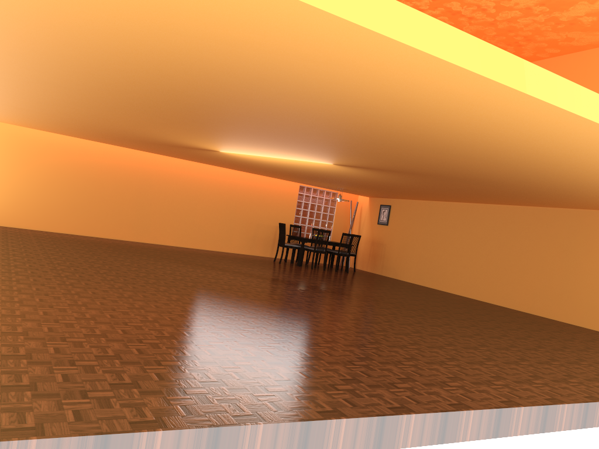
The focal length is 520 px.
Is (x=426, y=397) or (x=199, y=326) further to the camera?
(x=199, y=326)

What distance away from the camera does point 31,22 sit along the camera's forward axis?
2894 mm

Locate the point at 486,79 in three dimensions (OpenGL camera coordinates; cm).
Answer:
(95, 74, -264)

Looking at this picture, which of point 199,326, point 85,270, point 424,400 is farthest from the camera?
point 85,270

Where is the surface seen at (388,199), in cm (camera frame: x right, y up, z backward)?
(200, 56, -1163)

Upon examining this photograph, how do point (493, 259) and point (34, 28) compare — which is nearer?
point (34, 28)

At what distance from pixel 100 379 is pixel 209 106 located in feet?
8.97

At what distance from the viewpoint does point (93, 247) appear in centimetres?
792

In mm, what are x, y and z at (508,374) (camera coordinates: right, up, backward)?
(1507, -1081, -3737)

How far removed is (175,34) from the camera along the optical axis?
271 cm

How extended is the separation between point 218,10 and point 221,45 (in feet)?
1.55

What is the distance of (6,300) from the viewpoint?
3.57 m

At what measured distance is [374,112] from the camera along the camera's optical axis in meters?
3.73

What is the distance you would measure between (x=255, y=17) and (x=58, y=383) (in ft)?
5.93

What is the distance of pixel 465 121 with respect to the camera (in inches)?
141

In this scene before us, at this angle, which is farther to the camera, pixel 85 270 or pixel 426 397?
pixel 85 270

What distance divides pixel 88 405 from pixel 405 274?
9.31m

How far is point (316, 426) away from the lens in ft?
7.43

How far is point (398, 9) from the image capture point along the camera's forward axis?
7.57 feet

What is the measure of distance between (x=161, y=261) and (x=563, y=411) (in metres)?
5.64

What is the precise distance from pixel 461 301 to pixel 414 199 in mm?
2955

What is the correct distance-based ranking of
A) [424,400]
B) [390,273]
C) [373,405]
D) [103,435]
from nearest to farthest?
[103,435] < [373,405] < [424,400] < [390,273]

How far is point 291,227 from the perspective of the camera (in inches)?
440
